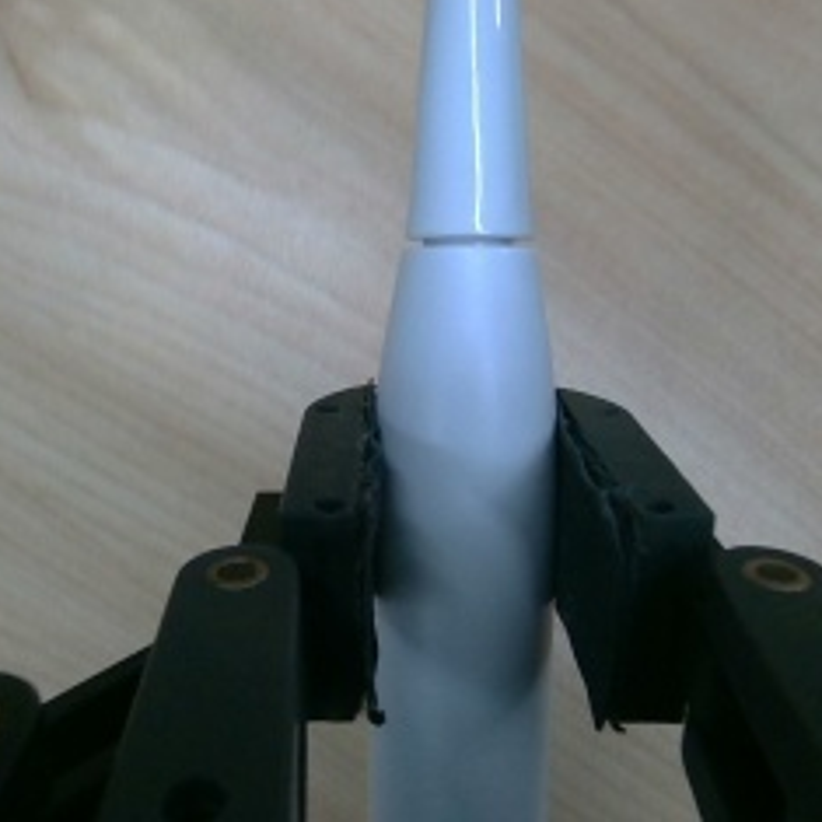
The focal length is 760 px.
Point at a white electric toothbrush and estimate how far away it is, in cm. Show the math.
Position in the image: (463, 365)
Edge pixels: (379, 401), (554, 403)
Size in the image = √((554 - 379)² + (403 - 401)²) = 175 px
Actual size ≈ 2.1 cm
Distance = focal length × actual size / size in the image = 760 × 2.1 / 175 = 9.1 cm
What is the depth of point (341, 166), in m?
0.181
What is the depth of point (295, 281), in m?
0.178
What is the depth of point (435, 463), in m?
0.088
